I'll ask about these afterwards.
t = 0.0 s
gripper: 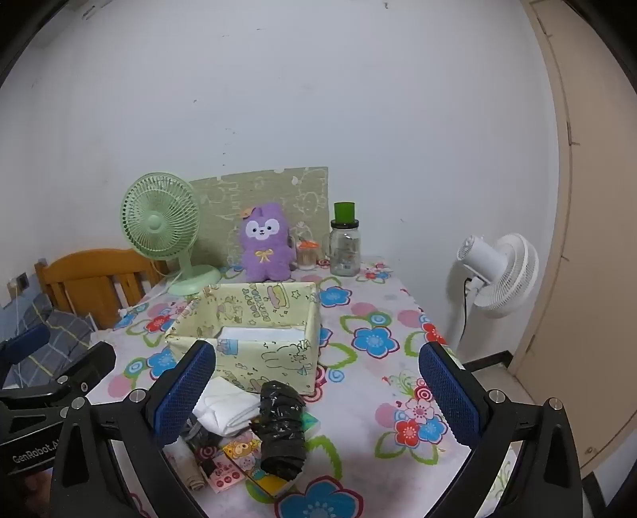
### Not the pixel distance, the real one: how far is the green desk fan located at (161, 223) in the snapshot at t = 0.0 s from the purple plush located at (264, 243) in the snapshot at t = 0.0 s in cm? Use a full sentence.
The direct distance between the green desk fan located at (161, 223) in the snapshot at t = 0.0 s and the purple plush located at (264, 243) in the snapshot at t = 0.0 s works out to 26.3 cm.

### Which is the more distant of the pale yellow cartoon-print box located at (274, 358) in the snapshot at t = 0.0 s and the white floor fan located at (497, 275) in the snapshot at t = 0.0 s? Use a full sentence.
Of the pale yellow cartoon-print box located at (274, 358) in the snapshot at t = 0.0 s and the white floor fan located at (497, 275) in the snapshot at t = 0.0 s, the more remote from the camera is the white floor fan.

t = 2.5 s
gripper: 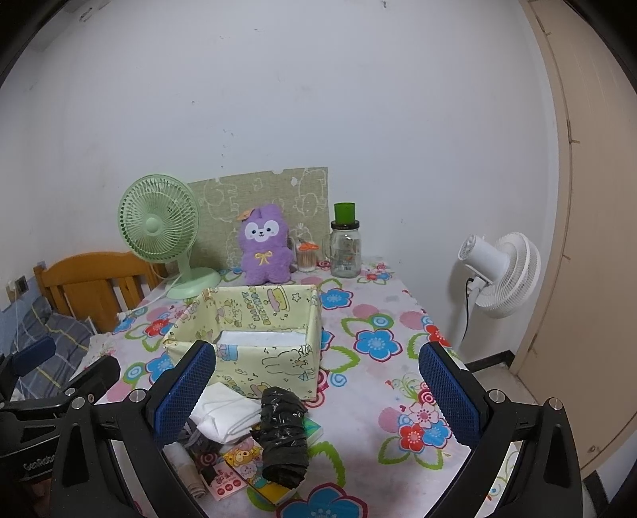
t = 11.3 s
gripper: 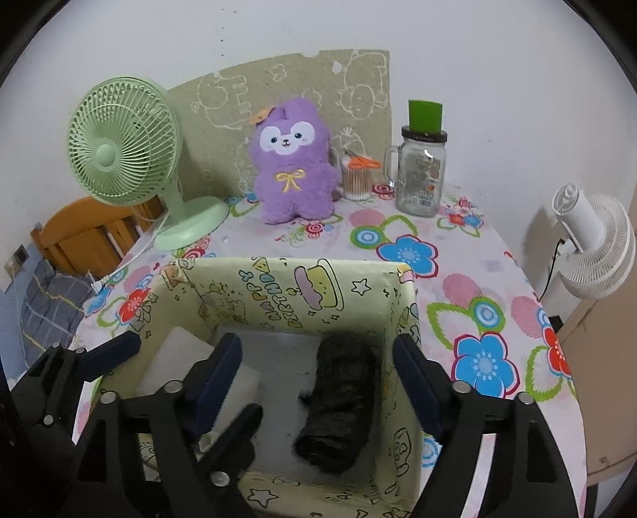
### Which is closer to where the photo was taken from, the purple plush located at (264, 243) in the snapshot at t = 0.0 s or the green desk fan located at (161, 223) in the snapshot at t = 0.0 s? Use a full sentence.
The purple plush located at (264, 243) in the snapshot at t = 0.0 s and the green desk fan located at (161, 223) in the snapshot at t = 0.0 s differ in depth, and the closer of them is the green desk fan.

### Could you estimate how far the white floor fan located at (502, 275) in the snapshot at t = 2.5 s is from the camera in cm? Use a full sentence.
The white floor fan located at (502, 275) in the snapshot at t = 2.5 s is at a depth of 57.9 cm.

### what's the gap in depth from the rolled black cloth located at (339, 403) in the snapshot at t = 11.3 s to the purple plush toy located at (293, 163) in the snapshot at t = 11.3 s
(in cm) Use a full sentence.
The purple plush toy located at (293, 163) in the snapshot at t = 11.3 s is farther from the camera than the rolled black cloth located at (339, 403) in the snapshot at t = 11.3 s by 19.2 cm.

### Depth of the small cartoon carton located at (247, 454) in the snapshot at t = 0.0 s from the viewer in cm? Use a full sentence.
Measured from the camera, the small cartoon carton located at (247, 454) in the snapshot at t = 0.0 s is 18.8 cm away.

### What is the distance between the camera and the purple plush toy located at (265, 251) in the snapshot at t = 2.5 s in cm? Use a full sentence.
From the lens, the purple plush toy located at (265, 251) in the snapshot at t = 2.5 s is about 59.8 cm away.

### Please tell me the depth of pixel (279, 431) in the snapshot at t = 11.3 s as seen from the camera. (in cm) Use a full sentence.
Pixel (279, 431) in the snapshot at t = 11.3 s sits 16.4 cm from the camera.

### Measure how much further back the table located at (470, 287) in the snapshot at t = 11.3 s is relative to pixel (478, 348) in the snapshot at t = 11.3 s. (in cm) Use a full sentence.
The additional distance from the camera to the table located at (470, 287) in the snapshot at t = 11.3 s, beyond pixel (478, 348) in the snapshot at t = 11.3 s, is 5.6 cm.

